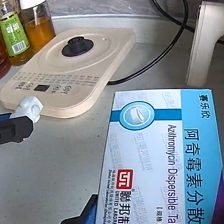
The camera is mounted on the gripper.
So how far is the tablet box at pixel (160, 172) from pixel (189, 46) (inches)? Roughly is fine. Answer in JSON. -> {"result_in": 13}
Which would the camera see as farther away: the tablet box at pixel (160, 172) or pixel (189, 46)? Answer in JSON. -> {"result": "pixel (189, 46)"}
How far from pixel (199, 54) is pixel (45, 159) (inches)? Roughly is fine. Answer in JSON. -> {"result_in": 9}
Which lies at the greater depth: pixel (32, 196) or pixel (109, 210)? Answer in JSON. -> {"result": "pixel (32, 196)"}
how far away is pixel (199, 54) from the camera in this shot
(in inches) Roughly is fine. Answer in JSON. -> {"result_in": 10}
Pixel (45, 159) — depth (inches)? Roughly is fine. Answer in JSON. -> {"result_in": 10}
